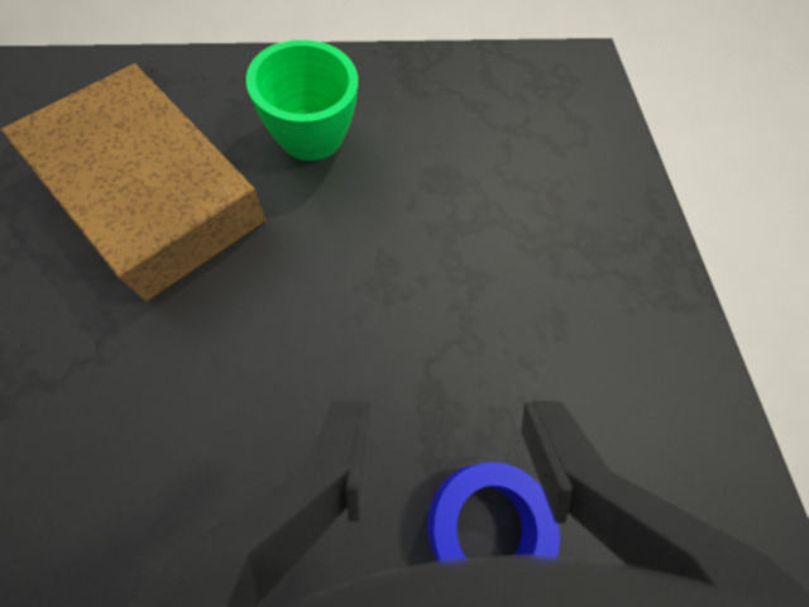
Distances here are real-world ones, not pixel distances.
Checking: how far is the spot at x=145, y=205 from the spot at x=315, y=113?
3.5 inches
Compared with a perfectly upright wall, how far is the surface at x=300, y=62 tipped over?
8°
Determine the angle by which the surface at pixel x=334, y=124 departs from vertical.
7°
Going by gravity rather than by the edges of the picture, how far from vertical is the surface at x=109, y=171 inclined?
90°
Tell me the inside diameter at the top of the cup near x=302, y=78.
1.8 inches
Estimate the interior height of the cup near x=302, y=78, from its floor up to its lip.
1.4 inches
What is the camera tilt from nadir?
23°
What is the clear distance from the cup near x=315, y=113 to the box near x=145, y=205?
1.1 inches
